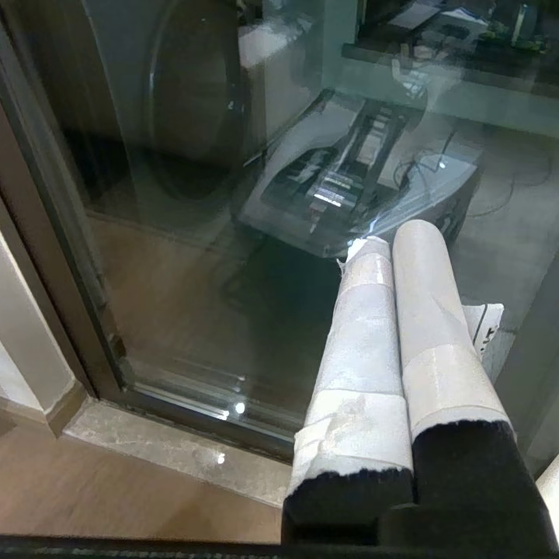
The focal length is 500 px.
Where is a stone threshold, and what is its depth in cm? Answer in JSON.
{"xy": [177, 455], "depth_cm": 96.3}
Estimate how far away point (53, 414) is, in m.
0.98
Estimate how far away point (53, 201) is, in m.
0.70
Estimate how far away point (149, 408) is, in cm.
101.7
